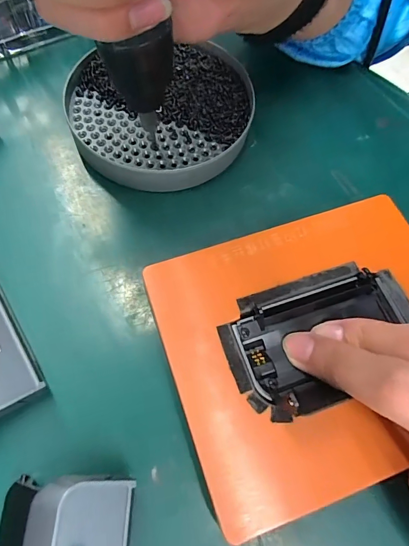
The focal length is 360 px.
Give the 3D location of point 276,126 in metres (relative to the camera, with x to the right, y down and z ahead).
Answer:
(0.048, -0.098, 0.234)

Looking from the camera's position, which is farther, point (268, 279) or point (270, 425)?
point (268, 279)

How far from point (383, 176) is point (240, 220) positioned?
93 mm

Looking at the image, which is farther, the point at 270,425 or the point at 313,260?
the point at 313,260

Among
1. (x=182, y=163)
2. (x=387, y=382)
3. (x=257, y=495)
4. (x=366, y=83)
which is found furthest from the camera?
(x=366, y=83)

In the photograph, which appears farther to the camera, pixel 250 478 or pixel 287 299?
pixel 287 299

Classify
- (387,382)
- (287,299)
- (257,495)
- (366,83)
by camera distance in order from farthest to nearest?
(366,83)
(287,299)
(257,495)
(387,382)

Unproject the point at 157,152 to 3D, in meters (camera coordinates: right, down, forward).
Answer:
(-0.028, -0.071, 0.204)

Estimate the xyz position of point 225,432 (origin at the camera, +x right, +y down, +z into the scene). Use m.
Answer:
(0.008, 0.062, 0.154)

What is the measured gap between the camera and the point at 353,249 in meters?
0.187

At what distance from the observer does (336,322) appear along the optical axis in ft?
0.559

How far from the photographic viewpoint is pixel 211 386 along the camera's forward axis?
6.25 inches

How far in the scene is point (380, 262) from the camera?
0.610ft

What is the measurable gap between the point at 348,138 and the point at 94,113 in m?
0.164

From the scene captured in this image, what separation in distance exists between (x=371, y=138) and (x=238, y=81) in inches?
3.66

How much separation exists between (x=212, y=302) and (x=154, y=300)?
1.07 inches

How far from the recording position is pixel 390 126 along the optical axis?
0.236 m

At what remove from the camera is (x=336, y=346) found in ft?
0.514

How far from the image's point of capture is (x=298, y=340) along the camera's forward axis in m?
0.167

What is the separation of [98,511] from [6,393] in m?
0.054

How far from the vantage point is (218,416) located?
15.6 cm

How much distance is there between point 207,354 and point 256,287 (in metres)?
0.039

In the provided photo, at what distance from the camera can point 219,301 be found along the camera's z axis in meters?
0.172
